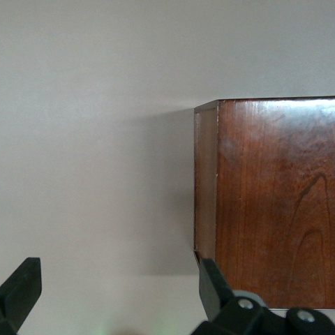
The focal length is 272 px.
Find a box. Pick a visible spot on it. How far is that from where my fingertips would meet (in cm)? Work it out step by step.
Where the fingertips would meet: pixel (119, 273), depth ≈ 16.4 cm
Box: pixel (282, 202), depth ≈ 41.7 cm
Forward = object depth − fingertip depth = 41.7 − 16.4 = 25.3 cm
Right of the fingertips ≈ 23.6 cm
Down from the fingertips ≈ -1.2 cm
Straight-line distance = √(forward² + right² + down²) = √(25.3² + 23.6² + (-1.2)²) = 34.6 cm
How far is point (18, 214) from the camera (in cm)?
66.6
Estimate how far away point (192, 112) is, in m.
0.61
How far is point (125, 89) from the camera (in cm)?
60.6
